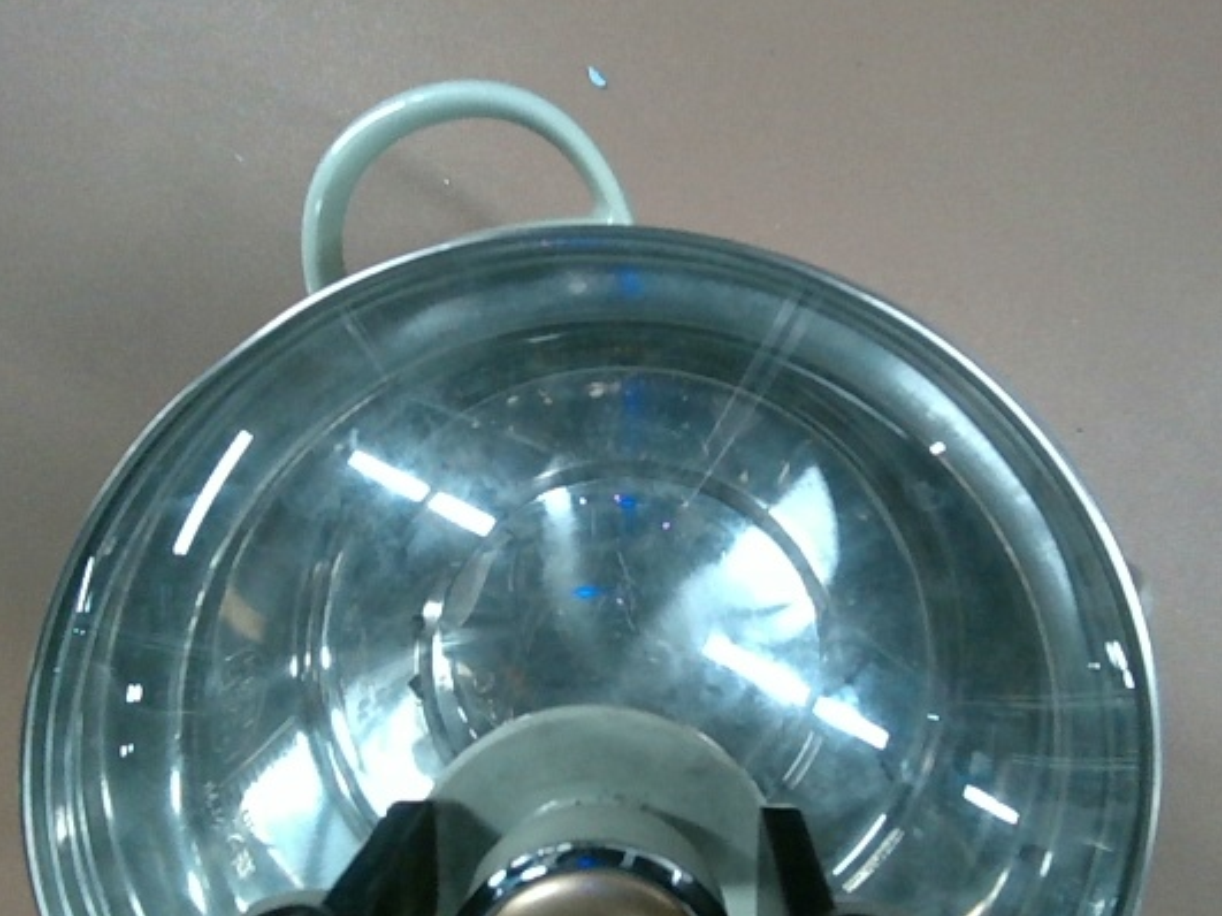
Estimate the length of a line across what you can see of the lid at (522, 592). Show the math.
Actual span ≈ 22.3 cm
Edge pixels: (61, 586), (1135, 602)
Apparent span = √((1135 − 61)² + (602 − 586)²) = 1074 px
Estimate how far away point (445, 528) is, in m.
0.249
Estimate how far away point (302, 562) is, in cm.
22.0
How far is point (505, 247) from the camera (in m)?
0.178
